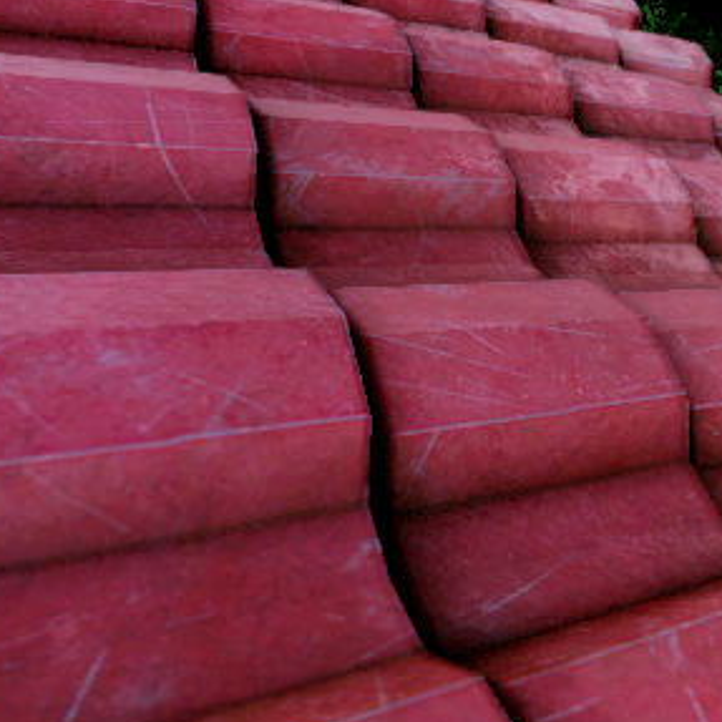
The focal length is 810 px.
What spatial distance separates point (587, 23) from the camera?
259cm

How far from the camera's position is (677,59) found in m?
2.73

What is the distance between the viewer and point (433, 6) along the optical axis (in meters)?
2.30

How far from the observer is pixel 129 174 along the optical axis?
3.88 ft

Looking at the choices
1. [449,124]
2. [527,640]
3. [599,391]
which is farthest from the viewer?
[449,124]

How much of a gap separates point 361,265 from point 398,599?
60 cm

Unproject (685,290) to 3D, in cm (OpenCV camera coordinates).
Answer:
(58, -13, 136)

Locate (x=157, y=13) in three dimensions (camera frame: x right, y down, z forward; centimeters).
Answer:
(-39, -69, 158)

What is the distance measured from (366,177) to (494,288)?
1.06ft

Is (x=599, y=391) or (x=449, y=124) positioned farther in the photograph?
(x=449, y=124)

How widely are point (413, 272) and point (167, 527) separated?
0.62 m

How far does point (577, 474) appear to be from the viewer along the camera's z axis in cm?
102

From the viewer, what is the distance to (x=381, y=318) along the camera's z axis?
3.41ft

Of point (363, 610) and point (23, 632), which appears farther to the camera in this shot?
point (363, 610)

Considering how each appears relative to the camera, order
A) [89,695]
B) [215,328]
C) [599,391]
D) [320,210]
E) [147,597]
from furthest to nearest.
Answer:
[320,210] > [599,391] > [215,328] > [147,597] > [89,695]

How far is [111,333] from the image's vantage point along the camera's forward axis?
0.86m

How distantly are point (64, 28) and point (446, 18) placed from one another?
3.92 feet

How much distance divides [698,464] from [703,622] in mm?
353

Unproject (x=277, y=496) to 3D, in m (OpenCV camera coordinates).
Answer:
(-0.07, 0.13, 0.85)

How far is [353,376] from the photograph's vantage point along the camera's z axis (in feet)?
3.00

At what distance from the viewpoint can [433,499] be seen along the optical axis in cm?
95

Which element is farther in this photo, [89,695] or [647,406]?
[647,406]

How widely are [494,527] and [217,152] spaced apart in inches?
27.0
